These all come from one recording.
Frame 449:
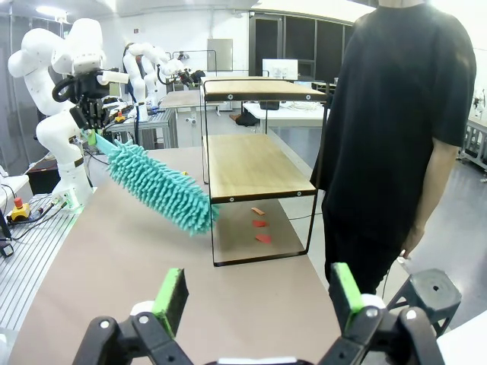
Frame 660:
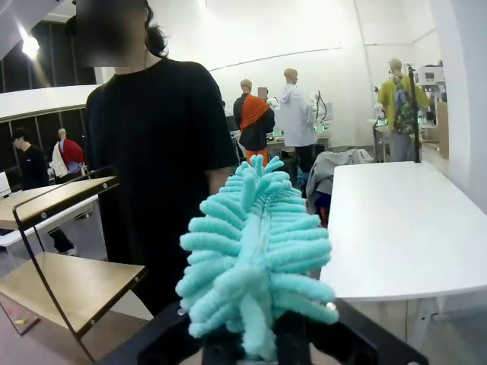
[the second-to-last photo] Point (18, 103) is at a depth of 128.9 inches.
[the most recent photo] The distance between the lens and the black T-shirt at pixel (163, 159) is 24.4 inches.
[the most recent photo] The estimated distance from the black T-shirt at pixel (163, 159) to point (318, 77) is 191.7 inches.
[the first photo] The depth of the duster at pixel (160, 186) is 21.1 inches.
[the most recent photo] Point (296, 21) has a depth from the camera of 172.9 inches.
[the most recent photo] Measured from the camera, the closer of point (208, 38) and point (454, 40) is point (454, 40).
